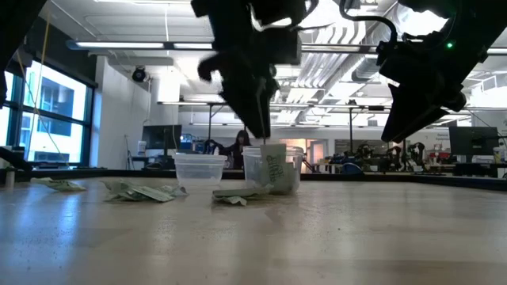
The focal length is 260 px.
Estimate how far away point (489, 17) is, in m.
0.28
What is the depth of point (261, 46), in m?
0.33
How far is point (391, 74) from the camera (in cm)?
29.3
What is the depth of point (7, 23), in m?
0.37
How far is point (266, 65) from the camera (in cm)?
37.6
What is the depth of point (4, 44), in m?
0.38
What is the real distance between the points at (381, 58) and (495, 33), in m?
0.12
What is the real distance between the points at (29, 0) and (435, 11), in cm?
54.7
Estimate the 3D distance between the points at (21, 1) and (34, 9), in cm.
2.0
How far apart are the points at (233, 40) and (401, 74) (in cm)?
20.5
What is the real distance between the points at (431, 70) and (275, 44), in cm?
17.4
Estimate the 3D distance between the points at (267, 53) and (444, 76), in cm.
21.8
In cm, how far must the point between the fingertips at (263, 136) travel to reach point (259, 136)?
2.1
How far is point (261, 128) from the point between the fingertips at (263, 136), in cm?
2.6
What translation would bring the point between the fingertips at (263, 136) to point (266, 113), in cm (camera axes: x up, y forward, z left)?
3.4, 1.7, -0.5
